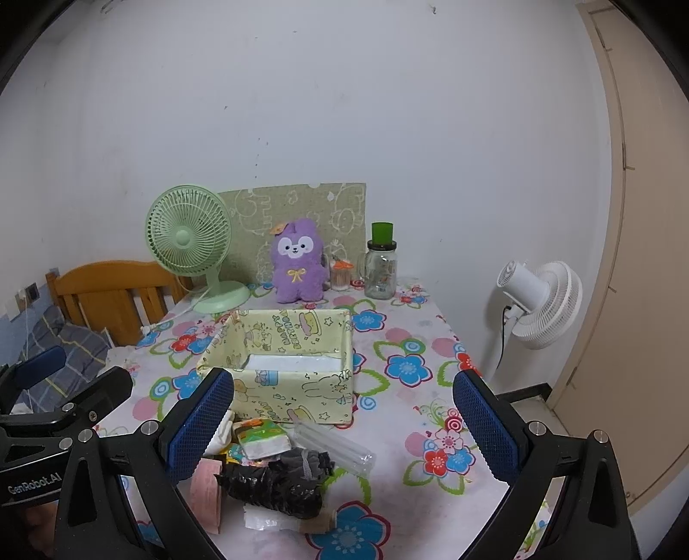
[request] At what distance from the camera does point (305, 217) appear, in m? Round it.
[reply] 0.71m
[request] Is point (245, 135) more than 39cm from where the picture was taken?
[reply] yes
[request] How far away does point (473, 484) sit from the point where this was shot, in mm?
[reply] 223mm
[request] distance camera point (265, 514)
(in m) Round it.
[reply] 0.19m
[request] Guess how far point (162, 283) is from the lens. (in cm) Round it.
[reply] 73cm
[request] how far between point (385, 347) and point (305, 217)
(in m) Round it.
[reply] 0.43m
